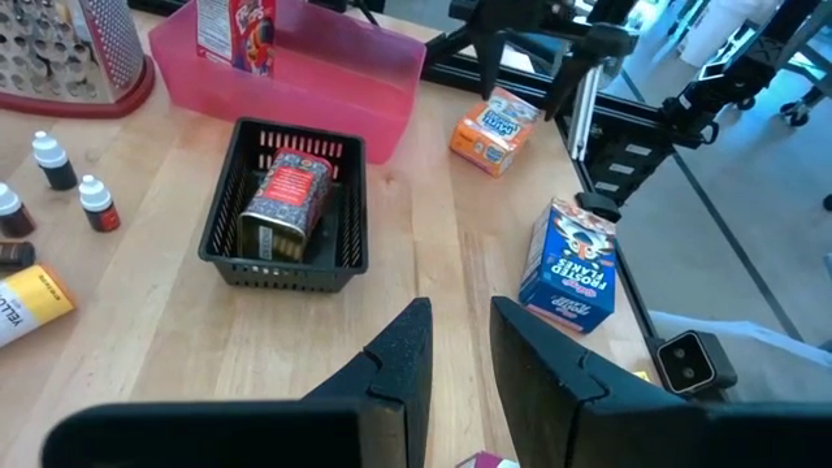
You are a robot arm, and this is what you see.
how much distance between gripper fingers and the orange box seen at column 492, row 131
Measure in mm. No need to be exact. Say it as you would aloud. Four hundred five millimetres
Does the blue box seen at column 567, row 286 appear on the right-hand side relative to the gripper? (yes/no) Yes
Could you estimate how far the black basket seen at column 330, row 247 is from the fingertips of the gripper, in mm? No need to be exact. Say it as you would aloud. Two hundred sixty-nine millimetres
